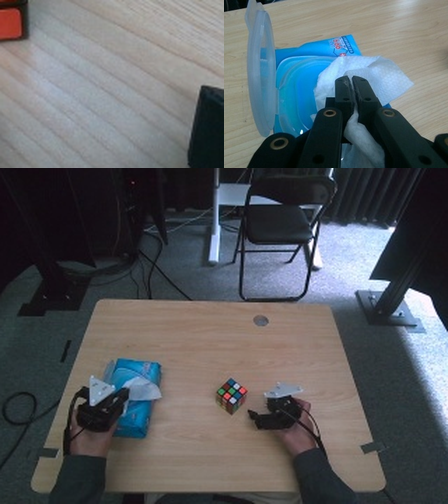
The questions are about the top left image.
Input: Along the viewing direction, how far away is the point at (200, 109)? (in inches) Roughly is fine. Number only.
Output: 4
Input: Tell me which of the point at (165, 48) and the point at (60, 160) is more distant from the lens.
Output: point at (165, 48)
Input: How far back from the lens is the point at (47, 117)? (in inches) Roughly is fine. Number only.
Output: 4
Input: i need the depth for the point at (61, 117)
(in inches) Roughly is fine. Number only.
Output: 4
